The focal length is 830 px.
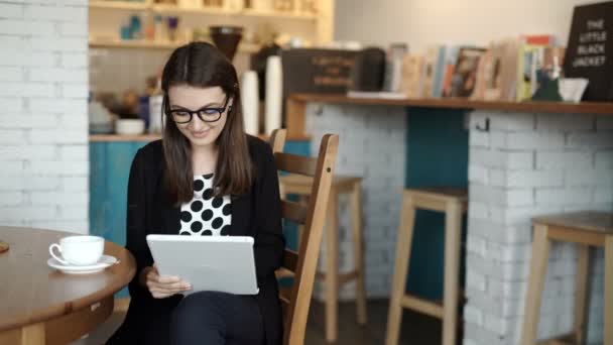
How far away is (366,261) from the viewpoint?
4.54 metres

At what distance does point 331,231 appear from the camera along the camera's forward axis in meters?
3.81

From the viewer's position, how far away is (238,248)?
65.1 inches

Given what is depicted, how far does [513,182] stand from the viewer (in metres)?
2.98

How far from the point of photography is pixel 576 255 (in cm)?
314

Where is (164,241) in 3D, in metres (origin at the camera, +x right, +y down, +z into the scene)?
(-0.28, 0.14, 1.64)

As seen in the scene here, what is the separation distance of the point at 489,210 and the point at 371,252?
155 cm

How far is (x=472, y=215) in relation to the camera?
3168mm

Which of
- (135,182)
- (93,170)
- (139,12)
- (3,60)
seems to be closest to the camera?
(135,182)

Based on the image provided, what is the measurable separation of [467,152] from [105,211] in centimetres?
175

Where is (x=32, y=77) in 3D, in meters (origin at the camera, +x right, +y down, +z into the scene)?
(-1.07, -0.37, 3.21)

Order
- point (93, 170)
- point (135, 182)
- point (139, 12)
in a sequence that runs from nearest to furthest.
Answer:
point (135, 182) < point (93, 170) < point (139, 12)

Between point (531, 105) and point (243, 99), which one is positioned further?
point (243, 99)

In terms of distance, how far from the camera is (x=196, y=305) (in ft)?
5.91

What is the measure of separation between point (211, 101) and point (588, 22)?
5.68 ft

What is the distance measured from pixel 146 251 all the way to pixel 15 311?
2.15 feet

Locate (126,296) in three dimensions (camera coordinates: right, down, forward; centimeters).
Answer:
(-86, 59, 396)

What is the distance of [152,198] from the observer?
6.82ft

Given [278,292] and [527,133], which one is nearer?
[278,292]

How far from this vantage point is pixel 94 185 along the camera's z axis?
3.87 metres

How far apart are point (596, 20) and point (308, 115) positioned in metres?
1.71

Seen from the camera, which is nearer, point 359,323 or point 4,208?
point 4,208

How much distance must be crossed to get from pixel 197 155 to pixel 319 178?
0.37 metres
